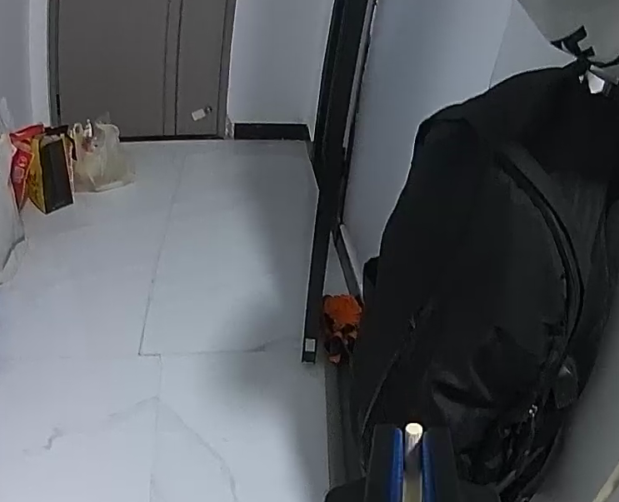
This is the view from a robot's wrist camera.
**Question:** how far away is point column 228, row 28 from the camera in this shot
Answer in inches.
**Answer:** Around 80.3 inches

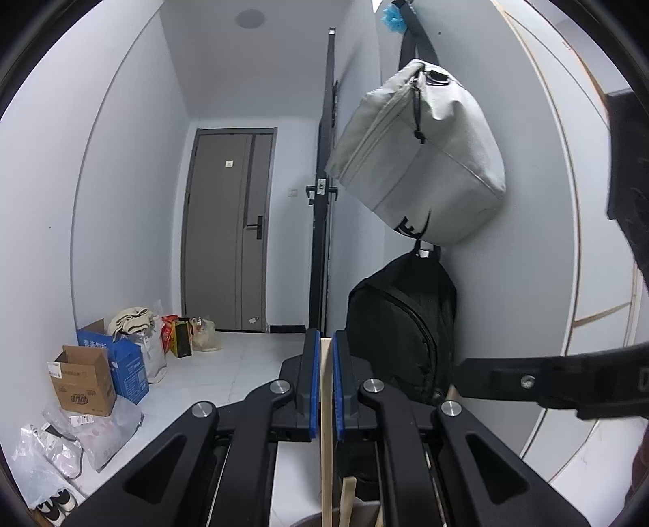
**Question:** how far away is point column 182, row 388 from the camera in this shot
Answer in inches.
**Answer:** Around 43.1 inches

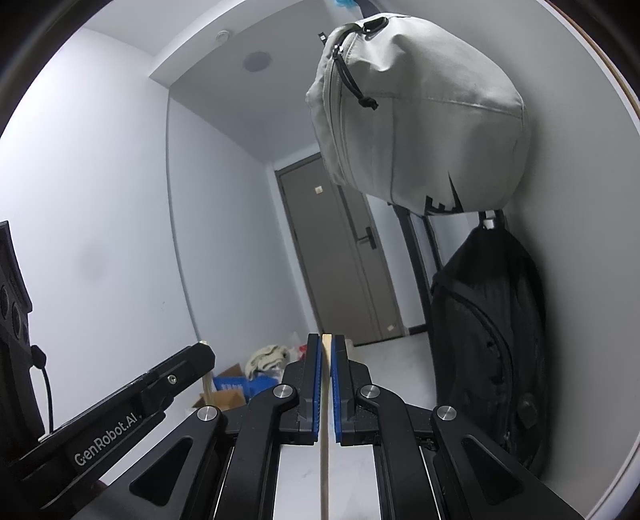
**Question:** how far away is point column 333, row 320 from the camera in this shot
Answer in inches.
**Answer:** Around 94.9 inches

